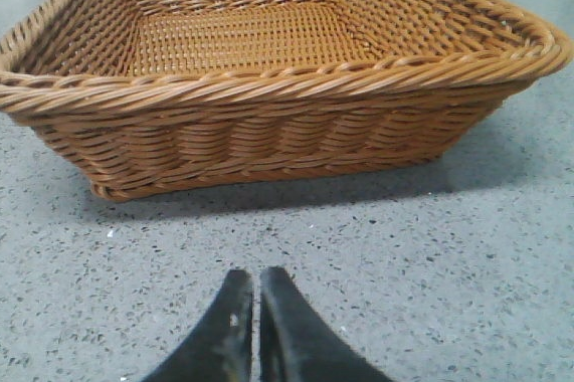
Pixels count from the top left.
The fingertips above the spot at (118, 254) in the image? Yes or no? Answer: no
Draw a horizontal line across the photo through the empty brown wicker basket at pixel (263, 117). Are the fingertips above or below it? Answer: below
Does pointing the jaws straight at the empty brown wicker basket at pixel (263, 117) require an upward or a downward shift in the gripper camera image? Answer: up
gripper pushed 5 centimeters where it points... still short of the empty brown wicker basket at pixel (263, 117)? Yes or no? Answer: yes
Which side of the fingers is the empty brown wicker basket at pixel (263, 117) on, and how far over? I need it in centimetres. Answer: right: 0.6 centimeters
